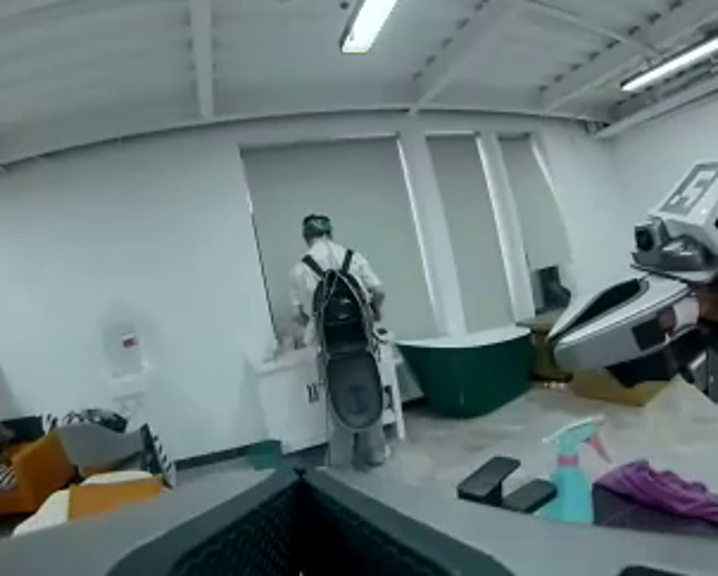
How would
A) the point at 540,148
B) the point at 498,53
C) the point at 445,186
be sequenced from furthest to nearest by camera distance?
the point at 540,148
the point at 445,186
the point at 498,53

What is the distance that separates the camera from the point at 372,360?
2118 millimetres

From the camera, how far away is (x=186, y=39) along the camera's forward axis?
1893 millimetres

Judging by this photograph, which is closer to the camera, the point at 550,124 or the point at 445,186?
the point at 445,186

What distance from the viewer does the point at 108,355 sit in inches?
87.84

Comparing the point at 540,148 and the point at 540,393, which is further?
the point at 540,148

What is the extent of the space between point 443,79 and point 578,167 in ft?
9.074

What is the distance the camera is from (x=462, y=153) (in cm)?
397.2

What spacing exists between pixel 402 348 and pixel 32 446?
9.658ft

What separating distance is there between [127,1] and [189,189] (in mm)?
1562

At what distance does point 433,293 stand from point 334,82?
2.252 m

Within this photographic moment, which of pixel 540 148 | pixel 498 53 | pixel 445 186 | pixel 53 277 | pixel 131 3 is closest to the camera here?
pixel 131 3

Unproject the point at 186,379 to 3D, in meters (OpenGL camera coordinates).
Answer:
(-1.390, -0.753, -2.657)

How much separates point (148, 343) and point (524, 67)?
4.428 metres

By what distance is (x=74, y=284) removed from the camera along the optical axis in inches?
93.30

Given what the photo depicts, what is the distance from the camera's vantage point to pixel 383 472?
2.260 m

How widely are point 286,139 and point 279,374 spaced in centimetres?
210.5

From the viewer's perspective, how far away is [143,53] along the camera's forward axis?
1.873 metres

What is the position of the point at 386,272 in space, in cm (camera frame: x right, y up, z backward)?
(27.1, 15.3, -355.1)

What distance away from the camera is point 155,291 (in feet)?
8.572

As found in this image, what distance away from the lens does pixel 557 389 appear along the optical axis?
120.62 inches

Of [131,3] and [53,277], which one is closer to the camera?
[131,3]

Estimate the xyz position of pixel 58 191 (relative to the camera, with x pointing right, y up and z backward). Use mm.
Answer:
(-2486, 831, -2339)
